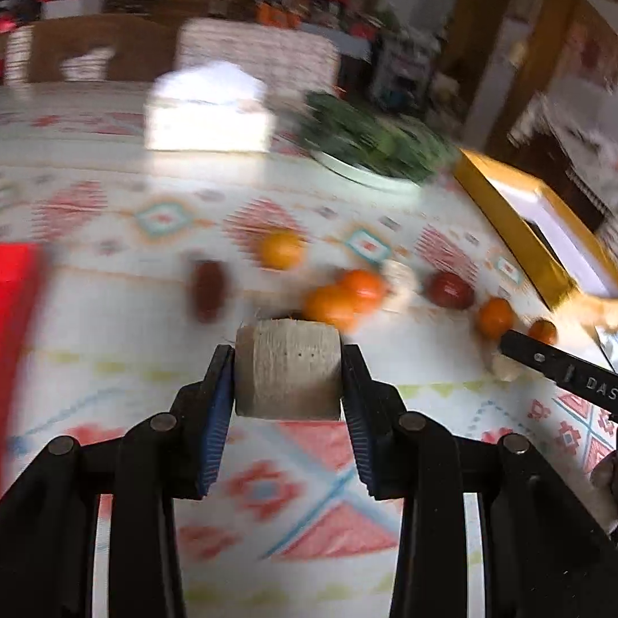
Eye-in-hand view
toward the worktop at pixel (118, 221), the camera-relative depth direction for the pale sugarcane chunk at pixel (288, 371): farther
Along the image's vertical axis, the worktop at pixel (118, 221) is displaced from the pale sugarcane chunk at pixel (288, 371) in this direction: up.
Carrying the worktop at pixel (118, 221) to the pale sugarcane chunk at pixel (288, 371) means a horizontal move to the right in the frame.
